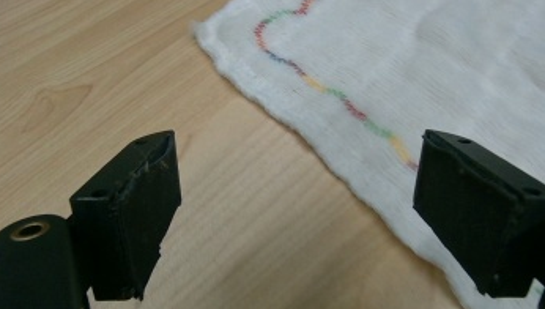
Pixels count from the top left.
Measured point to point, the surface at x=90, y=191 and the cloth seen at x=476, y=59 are 18.2 centimeters apart.
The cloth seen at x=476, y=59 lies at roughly 17.1 centimeters from the camera.
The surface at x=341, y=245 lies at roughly 13.0 centimeters from the camera.
